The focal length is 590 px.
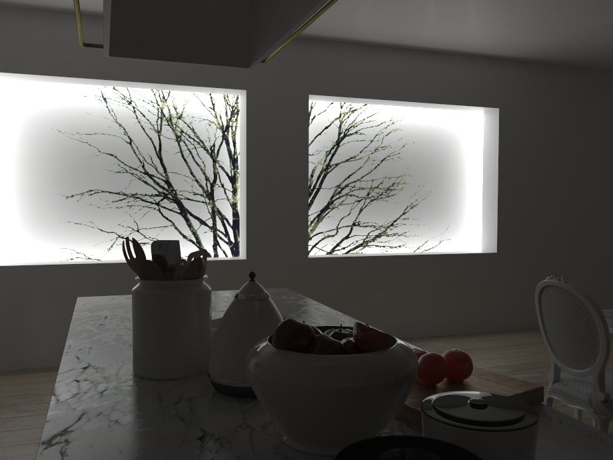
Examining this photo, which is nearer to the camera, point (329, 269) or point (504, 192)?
point (329, 269)

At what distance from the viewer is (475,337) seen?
4.91m

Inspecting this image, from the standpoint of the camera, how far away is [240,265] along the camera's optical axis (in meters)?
4.42

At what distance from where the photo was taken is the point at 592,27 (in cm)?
418

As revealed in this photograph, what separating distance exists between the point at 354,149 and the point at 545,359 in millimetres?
2268

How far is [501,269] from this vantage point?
5.19 metres

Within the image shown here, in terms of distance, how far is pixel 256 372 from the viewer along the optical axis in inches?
34.4

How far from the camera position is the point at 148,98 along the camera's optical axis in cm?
455

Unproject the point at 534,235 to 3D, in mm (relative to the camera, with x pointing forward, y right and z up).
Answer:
(5291, 2054, -45)

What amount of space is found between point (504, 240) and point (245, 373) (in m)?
4.48

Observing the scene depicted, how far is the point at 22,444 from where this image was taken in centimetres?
271

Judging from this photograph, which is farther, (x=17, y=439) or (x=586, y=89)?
(x=586, y=89)

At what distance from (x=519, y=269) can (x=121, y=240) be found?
3.40m

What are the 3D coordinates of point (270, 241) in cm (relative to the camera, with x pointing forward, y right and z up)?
(449, -27, -9)

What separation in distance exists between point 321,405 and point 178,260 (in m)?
0.57

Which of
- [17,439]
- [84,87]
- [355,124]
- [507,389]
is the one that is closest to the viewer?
[507,389]

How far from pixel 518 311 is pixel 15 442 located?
411 centimetres

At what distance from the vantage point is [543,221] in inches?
209

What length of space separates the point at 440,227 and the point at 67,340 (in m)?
4.27

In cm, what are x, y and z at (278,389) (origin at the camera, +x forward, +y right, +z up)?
(84, -4, -22)

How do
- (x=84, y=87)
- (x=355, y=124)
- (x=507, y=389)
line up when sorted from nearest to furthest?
(x=507, y=389) → (x=84, y=87) → (x=355, y=124)

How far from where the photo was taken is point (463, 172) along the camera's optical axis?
5497mm

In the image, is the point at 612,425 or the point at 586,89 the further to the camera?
the point at 586,89
